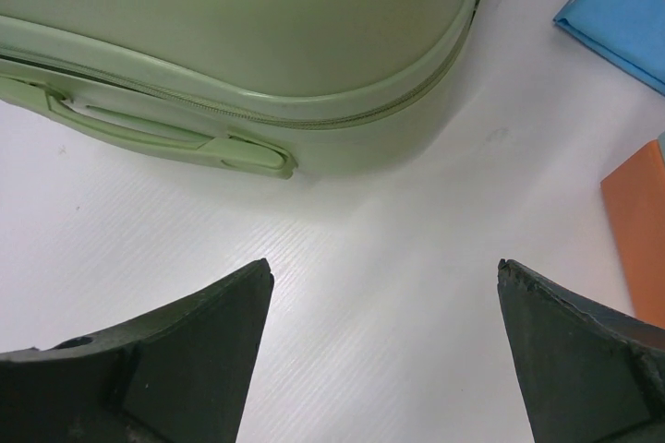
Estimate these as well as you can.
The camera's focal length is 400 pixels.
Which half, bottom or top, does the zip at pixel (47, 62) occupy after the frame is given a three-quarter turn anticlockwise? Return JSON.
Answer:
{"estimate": "top"}
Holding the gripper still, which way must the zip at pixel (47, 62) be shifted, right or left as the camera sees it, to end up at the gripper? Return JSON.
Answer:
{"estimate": "right"}
